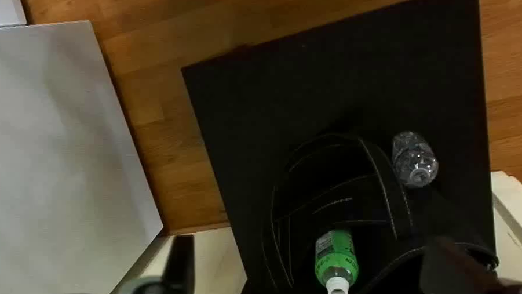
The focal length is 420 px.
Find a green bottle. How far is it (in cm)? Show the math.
Position in the image: (336, 256)
Endpoints: (314, 271), (357, 261)
Apparent size = sqrt((357 - 314)**2 + (271 - 261)**2) = 44 px
Actual size ~ 6.6 cm
Depth = focal length * actual size / apparent size = 420 * 6.6 / 44 = 63.0 cm
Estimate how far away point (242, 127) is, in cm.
89.9
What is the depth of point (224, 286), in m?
1.173
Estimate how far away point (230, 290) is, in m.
1.153
